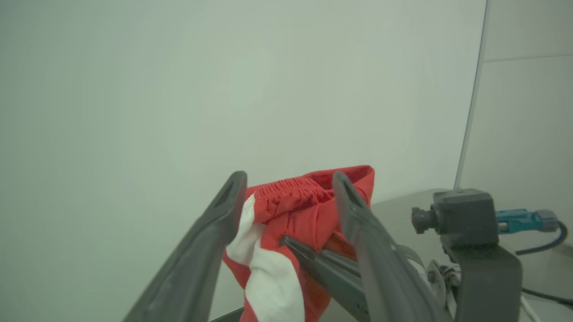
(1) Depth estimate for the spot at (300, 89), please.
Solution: Around 0.690 metres.
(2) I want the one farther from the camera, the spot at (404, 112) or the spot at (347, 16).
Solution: The spot at (404, 112).
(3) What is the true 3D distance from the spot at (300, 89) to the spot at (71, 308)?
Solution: Around 0.825 metres.
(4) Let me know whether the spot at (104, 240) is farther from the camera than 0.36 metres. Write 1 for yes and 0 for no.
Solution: 1
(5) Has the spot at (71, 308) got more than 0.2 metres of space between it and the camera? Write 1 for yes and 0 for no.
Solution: 1
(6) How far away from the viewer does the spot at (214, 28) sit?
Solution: Around 0.523 metres.
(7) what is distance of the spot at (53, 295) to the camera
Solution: Around 0.445 metres.
